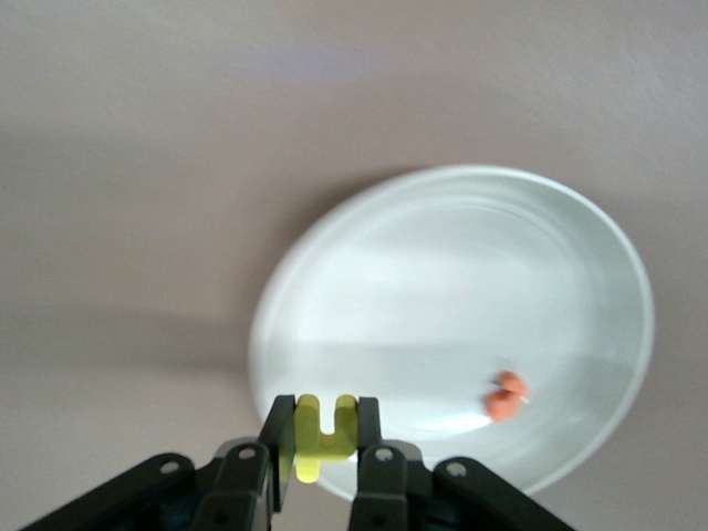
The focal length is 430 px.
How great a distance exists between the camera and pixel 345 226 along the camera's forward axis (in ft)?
0.64

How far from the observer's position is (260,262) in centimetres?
21.4

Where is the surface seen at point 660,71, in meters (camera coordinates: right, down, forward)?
(0.141, -0.091, 0.196)

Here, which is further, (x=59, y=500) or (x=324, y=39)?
(x=59, y=500)

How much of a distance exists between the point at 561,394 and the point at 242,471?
0.20 meters

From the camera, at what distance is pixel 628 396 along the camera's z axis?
8.87 inches

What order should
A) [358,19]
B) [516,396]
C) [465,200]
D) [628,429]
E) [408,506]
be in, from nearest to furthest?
1. [408,506]
2. [358,19]
3. [465,200]
4. [516,396]
5. [628,429]

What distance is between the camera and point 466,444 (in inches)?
10.02

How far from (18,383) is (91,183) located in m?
0.12

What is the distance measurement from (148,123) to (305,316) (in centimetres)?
11.5

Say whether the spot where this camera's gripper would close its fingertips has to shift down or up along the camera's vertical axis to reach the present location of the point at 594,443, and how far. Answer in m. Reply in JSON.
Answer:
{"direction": "down", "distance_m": 0.038}

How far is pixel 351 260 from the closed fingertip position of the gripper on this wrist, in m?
0.08

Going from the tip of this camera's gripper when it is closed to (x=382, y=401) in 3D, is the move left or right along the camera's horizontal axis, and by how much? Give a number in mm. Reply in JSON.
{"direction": "right", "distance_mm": 25}

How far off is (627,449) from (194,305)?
0.28 metres

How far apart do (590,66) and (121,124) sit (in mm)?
213

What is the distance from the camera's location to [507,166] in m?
0.21

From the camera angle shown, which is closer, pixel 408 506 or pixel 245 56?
pixel 408 506

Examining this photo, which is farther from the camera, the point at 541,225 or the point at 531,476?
the point at 531,476

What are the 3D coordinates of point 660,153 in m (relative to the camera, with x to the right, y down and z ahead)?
(0.150, -0.056, 0.209)

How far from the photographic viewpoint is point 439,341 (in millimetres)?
232

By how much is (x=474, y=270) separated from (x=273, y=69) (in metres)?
0.14

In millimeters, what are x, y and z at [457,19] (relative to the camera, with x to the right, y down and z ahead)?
(44, -107, 184)

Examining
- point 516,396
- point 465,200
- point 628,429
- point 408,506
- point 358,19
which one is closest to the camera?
point 408,506

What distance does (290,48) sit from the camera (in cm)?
18.3

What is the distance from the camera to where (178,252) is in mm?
210

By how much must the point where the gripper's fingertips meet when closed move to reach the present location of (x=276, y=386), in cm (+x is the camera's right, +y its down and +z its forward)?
(-3.1, 0.2, 5.6)

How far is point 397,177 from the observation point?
0.670 feet
